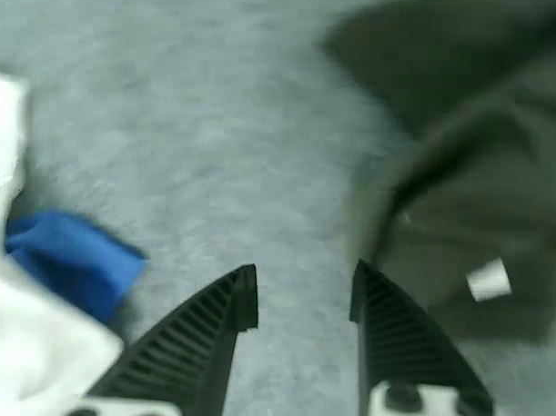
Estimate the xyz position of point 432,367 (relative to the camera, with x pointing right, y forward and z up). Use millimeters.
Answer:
(32, 85, -33)

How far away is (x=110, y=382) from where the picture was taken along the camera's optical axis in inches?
3.22

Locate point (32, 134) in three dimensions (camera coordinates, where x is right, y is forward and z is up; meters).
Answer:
(-0.135, 0.227, 0.040)

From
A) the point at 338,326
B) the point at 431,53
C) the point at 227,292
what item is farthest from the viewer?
the point at 338,326

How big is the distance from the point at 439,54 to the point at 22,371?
0.248 m

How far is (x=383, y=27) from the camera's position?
0.678 feet

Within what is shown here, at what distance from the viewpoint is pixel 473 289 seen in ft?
0.726

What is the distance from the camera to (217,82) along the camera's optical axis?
0.709 feet

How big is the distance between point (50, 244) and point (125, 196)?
0.046 m

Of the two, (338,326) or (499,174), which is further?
(338,326)

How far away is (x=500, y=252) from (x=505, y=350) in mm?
55

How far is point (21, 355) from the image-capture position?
18.7cm

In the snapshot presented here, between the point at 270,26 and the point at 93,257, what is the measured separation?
0.155 metres

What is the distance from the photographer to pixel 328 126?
215 mm

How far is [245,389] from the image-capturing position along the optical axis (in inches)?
9.38

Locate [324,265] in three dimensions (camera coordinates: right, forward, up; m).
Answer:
(0.026, 0.226, -0.032)

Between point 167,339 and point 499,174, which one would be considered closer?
point 167,339

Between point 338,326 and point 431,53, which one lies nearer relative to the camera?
point 431,53

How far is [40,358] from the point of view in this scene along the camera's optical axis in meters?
0.191

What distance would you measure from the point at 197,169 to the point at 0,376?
0.426 ft

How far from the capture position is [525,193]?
20.8 cm

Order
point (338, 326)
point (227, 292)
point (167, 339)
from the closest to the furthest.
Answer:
point (167, 339), point (227, 292), point (338, 326)

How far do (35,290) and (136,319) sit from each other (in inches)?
2.25
